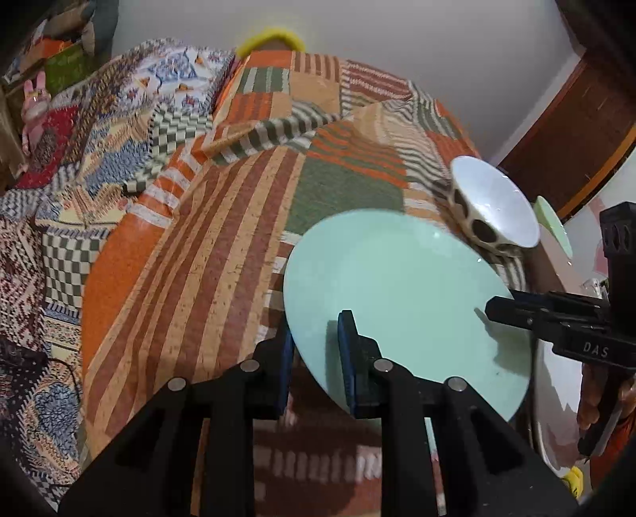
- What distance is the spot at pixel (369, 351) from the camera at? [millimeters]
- roughly 88 millimeters
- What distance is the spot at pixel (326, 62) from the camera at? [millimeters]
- roughly 452 millimeters
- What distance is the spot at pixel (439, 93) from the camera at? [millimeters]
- roughly 1198 millimeters
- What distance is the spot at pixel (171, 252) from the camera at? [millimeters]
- roughly 169 millimeters
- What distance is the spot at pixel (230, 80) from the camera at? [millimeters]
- roughly 381 millimeters
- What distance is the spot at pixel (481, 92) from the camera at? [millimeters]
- roughly 1153 millimeters
